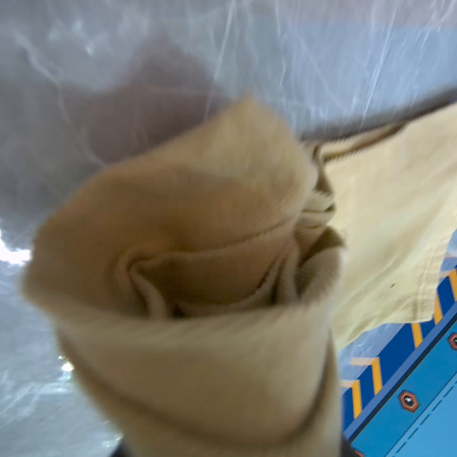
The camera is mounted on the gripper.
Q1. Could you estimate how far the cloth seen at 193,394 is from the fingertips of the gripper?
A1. 3.8 cm.

